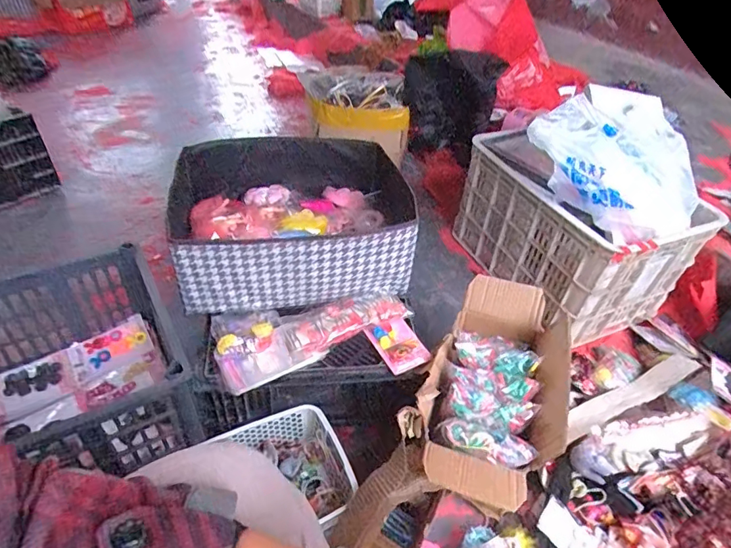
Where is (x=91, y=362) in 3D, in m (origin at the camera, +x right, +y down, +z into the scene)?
(-0.518, 0.167, 0.878)

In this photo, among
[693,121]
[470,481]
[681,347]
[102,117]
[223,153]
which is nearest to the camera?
[470,481]

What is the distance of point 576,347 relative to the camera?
108.5 cm

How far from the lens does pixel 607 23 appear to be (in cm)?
236.9

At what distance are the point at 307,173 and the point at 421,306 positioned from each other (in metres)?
0.443

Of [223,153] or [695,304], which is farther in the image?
[695,304]

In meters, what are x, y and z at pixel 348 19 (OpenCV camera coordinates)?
(-0.086, -1.251, 2.277)

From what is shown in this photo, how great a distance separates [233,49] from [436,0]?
985mm

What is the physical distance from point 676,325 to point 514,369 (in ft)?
2.060

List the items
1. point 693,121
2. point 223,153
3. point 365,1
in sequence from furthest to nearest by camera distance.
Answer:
point 365,1, point 693,121, point 223,153

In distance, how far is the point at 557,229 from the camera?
1.004m

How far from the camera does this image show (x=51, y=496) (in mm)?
265

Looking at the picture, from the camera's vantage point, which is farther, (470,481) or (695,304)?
(695,304)

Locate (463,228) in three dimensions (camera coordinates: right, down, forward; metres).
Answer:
(0.275, -0.127, 1.307)

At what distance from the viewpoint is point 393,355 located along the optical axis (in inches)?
30.82

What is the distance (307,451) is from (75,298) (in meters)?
0.531

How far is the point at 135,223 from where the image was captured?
4.594 ft

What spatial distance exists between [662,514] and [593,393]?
0.254 m

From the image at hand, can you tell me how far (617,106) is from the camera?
1.031m

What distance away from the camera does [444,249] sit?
1.349m

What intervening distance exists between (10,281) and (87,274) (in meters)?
0.116

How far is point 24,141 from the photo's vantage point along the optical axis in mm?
1342

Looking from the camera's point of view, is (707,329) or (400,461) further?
(707,329)
